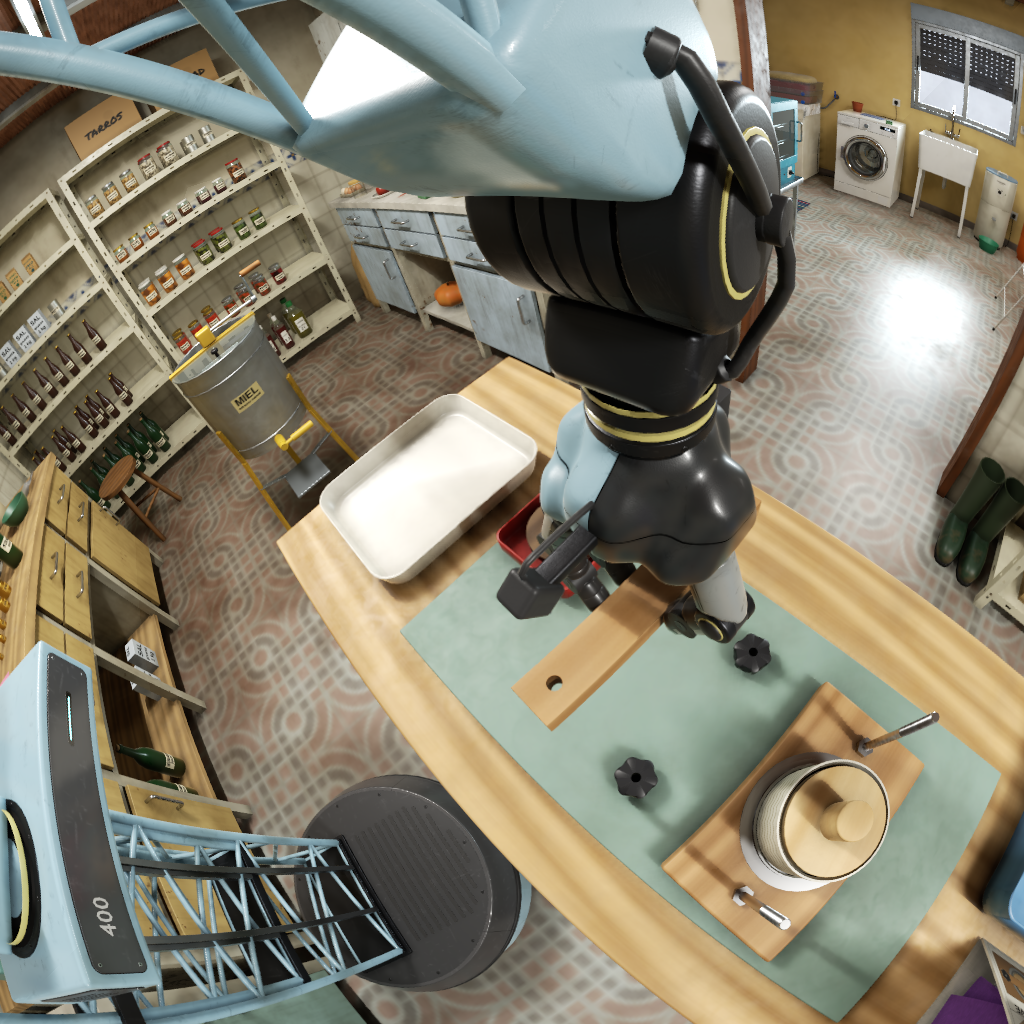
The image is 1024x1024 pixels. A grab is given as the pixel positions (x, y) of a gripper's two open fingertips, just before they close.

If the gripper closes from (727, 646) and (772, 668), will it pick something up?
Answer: Yes

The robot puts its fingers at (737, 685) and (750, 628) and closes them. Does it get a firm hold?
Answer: Yes

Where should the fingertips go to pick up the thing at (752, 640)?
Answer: [[727, 642], [772, 673]]

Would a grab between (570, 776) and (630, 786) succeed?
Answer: No

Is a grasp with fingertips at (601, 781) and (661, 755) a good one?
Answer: Yes

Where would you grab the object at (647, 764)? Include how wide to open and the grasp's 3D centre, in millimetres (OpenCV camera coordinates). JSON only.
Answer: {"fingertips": [[604, 774], [665, 782]], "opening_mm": 67, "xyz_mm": [132, 285, 448]}

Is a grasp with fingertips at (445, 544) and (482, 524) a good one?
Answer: No

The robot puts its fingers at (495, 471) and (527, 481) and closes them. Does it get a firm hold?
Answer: No

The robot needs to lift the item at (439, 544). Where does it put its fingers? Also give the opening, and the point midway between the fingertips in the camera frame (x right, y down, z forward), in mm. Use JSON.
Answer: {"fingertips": [[446, 529], [482, 539]], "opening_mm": 62, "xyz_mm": [-70, 33, 702]}

